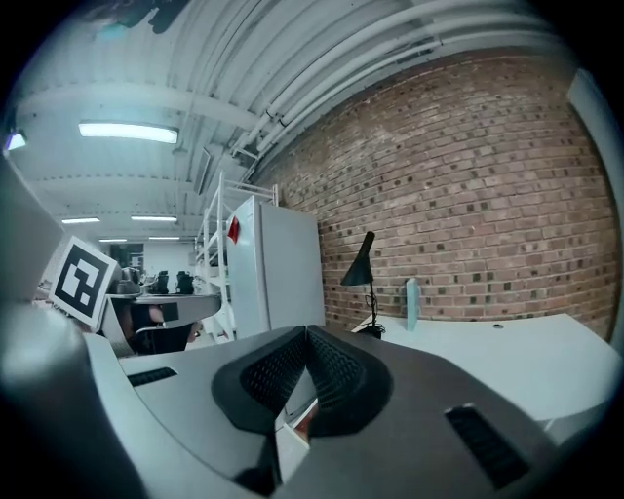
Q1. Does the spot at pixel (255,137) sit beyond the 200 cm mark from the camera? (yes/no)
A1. no

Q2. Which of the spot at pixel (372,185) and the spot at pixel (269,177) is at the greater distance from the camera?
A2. spot at pixel (269,177)

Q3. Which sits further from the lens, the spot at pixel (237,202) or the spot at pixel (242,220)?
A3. spot at pixel (237,202)

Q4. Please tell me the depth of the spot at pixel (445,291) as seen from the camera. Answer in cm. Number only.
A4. 60.4

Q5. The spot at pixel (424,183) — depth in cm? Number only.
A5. 66.1

